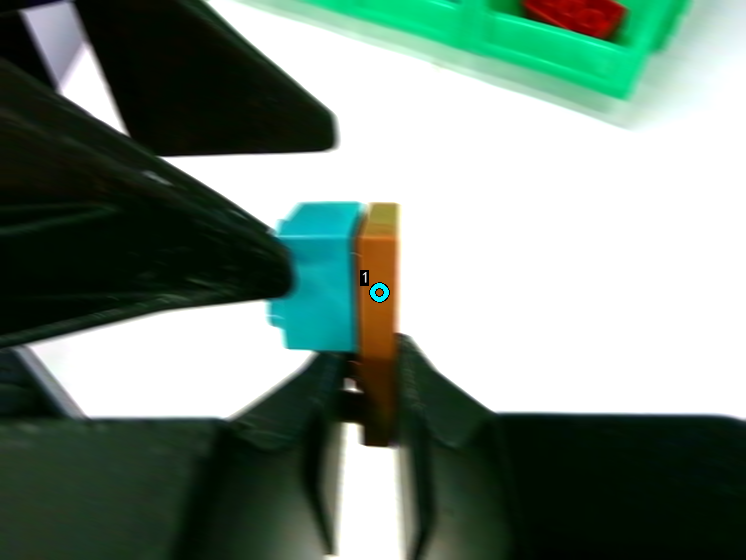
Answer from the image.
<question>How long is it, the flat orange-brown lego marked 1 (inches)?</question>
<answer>2.7 inches</answer>
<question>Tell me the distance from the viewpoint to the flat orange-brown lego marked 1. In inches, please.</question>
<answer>4.4 inches</answer>
